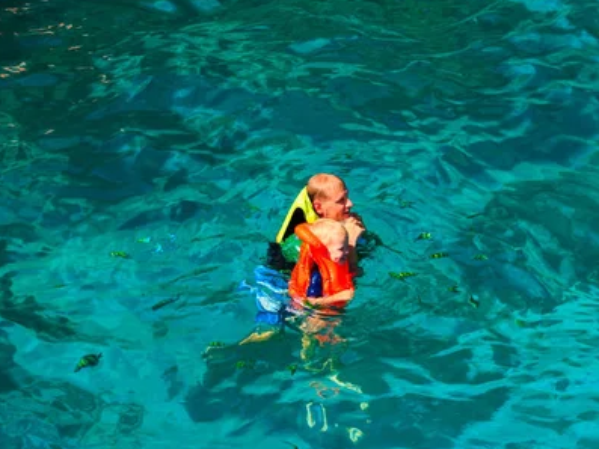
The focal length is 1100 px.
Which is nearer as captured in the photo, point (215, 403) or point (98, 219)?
point (215, 403)

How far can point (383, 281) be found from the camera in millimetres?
7151

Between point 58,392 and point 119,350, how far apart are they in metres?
0.48

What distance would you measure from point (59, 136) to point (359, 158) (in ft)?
7.85

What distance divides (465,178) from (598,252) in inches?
50.0

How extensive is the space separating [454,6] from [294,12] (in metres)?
1.56

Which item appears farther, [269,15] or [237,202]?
[269,15]

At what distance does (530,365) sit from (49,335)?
2958 mm

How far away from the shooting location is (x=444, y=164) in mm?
8439

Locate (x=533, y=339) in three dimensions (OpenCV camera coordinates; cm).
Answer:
(143, 71, 670)

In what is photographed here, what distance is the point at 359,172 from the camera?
27.5ft

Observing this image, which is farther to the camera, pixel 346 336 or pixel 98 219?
pixel 98 219

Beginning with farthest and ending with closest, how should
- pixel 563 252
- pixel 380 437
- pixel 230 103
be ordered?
pixel 230 103, pixel 563 252, pixel 380 437

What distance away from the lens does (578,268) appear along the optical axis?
7.34m

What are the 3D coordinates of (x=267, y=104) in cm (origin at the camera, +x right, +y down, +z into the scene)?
(-26, -100, 920)

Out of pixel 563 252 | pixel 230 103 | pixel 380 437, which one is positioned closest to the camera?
pixel 380 437

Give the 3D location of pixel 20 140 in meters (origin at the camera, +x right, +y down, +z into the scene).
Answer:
(-2.19, -0.66, 8.72)

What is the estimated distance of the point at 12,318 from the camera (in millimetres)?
7031

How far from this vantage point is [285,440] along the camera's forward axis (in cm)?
607

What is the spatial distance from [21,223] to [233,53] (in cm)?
290

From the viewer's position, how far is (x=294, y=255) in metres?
7.06

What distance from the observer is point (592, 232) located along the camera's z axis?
767 cm

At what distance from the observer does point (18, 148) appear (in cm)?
864
